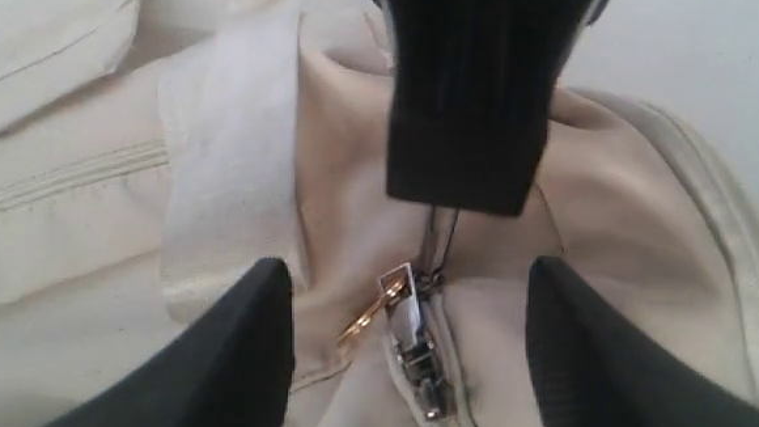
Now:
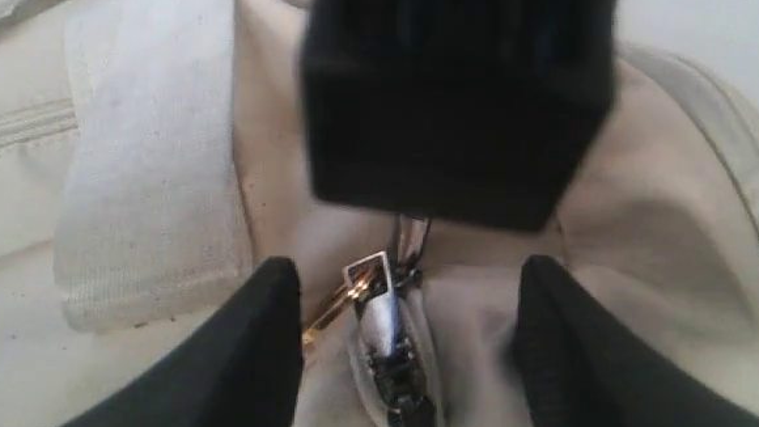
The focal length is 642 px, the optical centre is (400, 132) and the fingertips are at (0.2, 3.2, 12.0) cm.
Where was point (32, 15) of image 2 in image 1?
[128, 71]
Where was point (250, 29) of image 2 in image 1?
[310, 84]
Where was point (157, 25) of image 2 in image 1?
[236, 81]
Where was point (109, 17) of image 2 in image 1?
[195, 74]
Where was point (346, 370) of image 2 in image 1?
[381, 359]
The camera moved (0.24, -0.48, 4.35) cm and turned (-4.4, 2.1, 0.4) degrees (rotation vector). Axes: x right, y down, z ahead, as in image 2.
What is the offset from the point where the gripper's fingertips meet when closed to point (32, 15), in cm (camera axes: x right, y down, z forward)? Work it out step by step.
Match in image 1: (128, 71)
Lens distortion: small
Corrected for the turn = (128, 71) rotated by (4.4, -2.1, -0.4) degrees = (96, 21)
Disparity in x = 96 − 32 = 64 px
Pixels from centre = 96 − 400 = -304 px
Depth = (focal length × move right − pixels from centre × move ahead) ÷ disparity = (642 × 0.24 − (-304) × 4.35) ÷ 64 = (154.08 − (-1322.4)) ÷ 64 = 1476.48 ÷ 64 = 23.1 cm
Right of the camera ≈ -13.1 cm
Down from the camera ≈ -4.1 cm
Offset = (right, down, depth) − fingertips = (-13.1, -4.1, 23.1) − (0.2, 3.2, 12.0) = (-13.3, -7.3, 11.1) cm
Between the fingers? no
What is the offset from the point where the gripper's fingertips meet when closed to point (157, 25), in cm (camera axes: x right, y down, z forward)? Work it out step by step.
Match in image 1: (236, 81)
Lens distortion: small
Corrected for the turn = (236, 81) rotated by (4.4, -2.1, -0.4) degrees = (209, 31)
Disparity in x = 209 − 157 = 52 px
Pixels from centre = 209 − 400 = -191 px
Depth = (focal length × move right − pixels from centre × move ahead) ÷ disparity = (642 × 0.24 − (-191) × 4.35) ÷ 52 = (154.08 − (-830.85)) ÷ 52 = 984.93 ÷ 52 = 18.9 cm
Right of the camera = (x − centre x) × depth ÷ focal length = (157 − 400) × 18.9 ÷ 642 = -7.2 cm
Down from the camera = (y − centre y) × depth ÷ focal length = (25 − 132) × 18.9 ÷ 642 = -3.1 cm
Offset = (right, down, depth) − fingertips = (-7.2, -3.1, 18.9) − (0.2, 3.2, 12.0) = (-7.4, -6.3, 6.9) cm
Between the fingers? no
